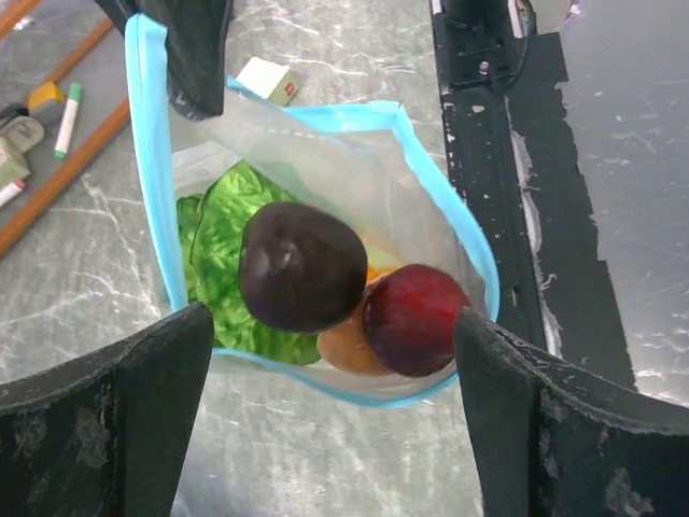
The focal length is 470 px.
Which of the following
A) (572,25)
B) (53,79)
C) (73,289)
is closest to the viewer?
(572,25)

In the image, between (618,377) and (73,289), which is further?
(73,289)

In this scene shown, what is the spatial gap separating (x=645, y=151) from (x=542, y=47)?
0.498 ft

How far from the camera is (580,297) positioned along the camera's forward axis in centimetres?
36.4

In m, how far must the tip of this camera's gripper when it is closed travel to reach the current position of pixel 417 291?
0.060

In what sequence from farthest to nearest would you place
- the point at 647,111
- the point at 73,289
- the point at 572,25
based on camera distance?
the point at 73,289, the point at 572,25, the point at 647,111

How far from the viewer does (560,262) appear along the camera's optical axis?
38.0cm

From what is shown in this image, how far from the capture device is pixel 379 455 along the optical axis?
0.368 metres

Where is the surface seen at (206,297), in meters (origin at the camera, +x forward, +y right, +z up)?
(0.234, -0.069, -0.020)

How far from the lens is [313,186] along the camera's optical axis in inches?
8.55

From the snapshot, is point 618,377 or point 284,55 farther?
point 284,55

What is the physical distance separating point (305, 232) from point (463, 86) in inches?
13.84

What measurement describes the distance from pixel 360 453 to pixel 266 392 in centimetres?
10.0

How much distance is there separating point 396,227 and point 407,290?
0.043 metres

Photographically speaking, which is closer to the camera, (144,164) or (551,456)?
(551,456)

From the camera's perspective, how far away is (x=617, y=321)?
35.0 cm

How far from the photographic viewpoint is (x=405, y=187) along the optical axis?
227mm

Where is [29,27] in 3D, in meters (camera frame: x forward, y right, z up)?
(0.781, -0.528, 0.387)

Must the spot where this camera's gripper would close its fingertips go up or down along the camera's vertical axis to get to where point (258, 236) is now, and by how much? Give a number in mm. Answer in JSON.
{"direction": "up", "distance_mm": 28}

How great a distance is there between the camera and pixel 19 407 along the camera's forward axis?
6.9 centimetres

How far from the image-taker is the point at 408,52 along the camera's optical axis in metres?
0.521

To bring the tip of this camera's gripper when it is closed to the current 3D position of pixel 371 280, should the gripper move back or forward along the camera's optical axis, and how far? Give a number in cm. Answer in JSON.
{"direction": "forward", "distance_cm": 7.9}

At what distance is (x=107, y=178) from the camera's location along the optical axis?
1.917 feet

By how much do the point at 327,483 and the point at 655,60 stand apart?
478 mm

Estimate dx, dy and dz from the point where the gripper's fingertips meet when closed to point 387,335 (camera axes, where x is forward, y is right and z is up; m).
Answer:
(0.051, 0.022, -0.015)

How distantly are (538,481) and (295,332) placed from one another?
14.4 cm

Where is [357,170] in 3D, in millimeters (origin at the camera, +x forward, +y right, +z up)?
(225, 7, 42)
